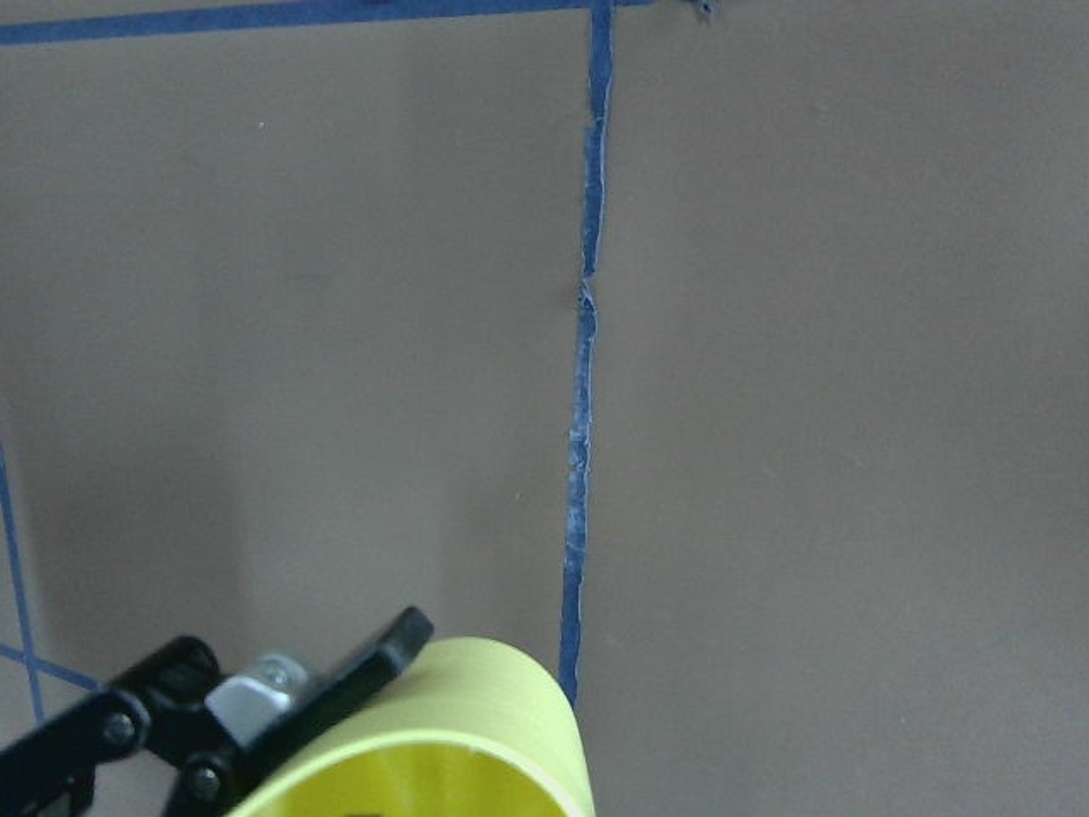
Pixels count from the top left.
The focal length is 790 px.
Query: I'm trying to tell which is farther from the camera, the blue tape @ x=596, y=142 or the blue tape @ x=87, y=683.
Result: The blue tape @ x=87, y=683.
